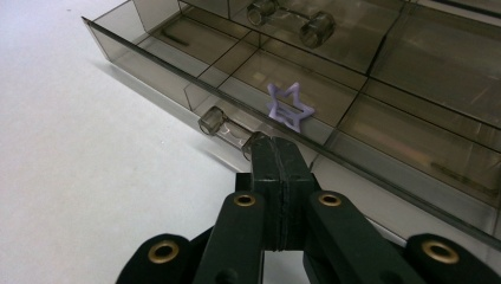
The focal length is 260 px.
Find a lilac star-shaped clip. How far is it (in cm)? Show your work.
Pixel: (287, 116)
Edges: (268, 107), (310, 107)
Span in pixels = 310 − 268 = 42 px
Real span ≈ 2.1 cm
Distance from the camera = focal length × real span ÷ span in pixels = 260 × 2.1 ÷ 42 = 13.0 cm
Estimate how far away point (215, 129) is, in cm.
10.7
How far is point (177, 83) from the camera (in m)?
0.150
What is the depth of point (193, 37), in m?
0.182
